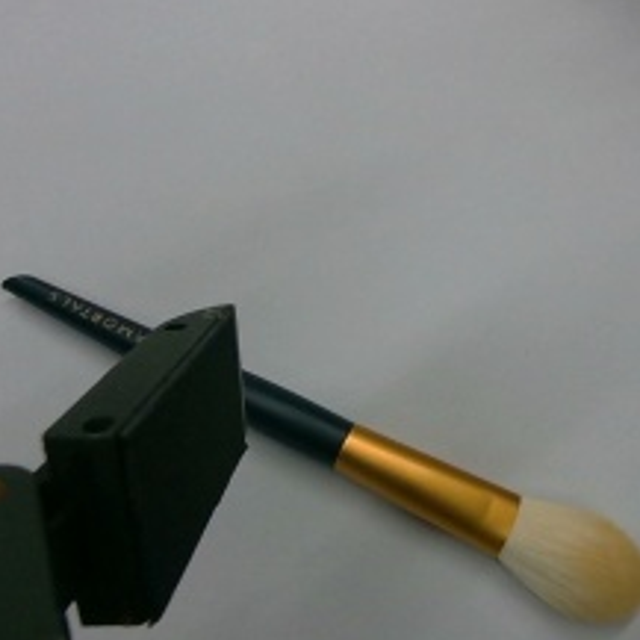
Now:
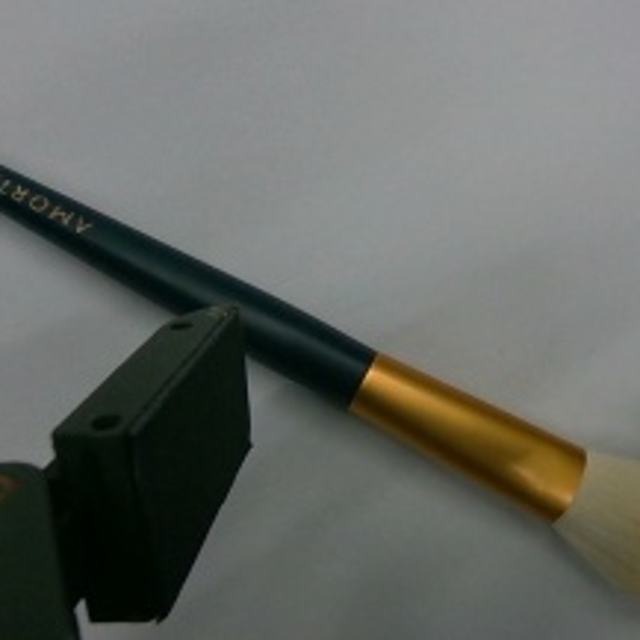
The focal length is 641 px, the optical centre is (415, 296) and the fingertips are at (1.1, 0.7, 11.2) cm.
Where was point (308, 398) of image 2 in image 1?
[302, 461]
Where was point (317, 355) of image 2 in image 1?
[307, 426]
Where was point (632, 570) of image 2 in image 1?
[561, 586]
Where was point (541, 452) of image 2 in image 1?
[484, 496]
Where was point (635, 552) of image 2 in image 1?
[563, 571]
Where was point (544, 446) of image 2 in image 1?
[487, 492]
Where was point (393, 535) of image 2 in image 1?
[369, 573]
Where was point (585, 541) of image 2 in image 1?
[523, 565]
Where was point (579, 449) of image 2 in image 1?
[515, 494]
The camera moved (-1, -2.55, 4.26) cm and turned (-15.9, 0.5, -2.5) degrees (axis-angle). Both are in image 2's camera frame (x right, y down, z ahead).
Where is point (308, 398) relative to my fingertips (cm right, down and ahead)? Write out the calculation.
Match in image 1: (302, 461)
Lens distortion: small
Corrected for the turn = (302, 461) rotated by (15.9, -0.5, 2.5) degrees = (297, 275)
Shift in y = 275 − 398 = -123 px
Pixels from centre = 275 − 296 = -21 px
Depth = (focal length × move down − pixels from centre × move ahead) / shift = (641 × (-2.55) − (-21) × 4.26) / (-123) = (-1634.55 − (-89.46)) / (-123) = -1545.09 / (-123) = 12.6 cm
Right of the camera = (x − centre x) × depth / focal length = (308 − 415) × 12.6 / 641 = -2.1 cm
Down from the camera = (y − centre y) × depth / focal length = (398 − 296) × 12.6 / 641 = 2.0 cm
From the fingertips = (right, down, depth) − fingertips = (-2.1, 2.0, 12.6) − (1.1, 0.7, 11.2) = (-3.2, 1.3, 1.4) cm
Between the fingers? maybe
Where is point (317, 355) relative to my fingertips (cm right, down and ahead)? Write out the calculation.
Match in image 1: (307, 426)
Lens distortion: small
Corrected for the turn = (307, 426) rotated by (15.9, -0.5, 2.5) degrees = (301, 242)
Shift in y = 242 − 355 = -113 px
Pixels from centre = 242 − 296 = -54 px
Depth = (focal length × move down − pixels from centre × move ahead) / shift = (641 × (-2.55) − (-54) × 4.26) / (-113) = (-1634.55 − (-230.04)) / (-113) = -1404.51 / (-113) = 12.4 cm
Right of the camera = (x − centre x) × depth / focal length = (317 − 415) × 12.4 / 641 = -1.9 cm
Down from the camera = (y − centre y) × depth / focal length = (355 − 296) × 12.4 / 641 = 1.1 cm
From the fingertips = (right, down, depth) − fingertips = (-1.9, 1.1, 12.4) − (1.1, 0.7, 11.2) = (-3.0, 0.4, 1.2) cm
Between the fingers? maybe
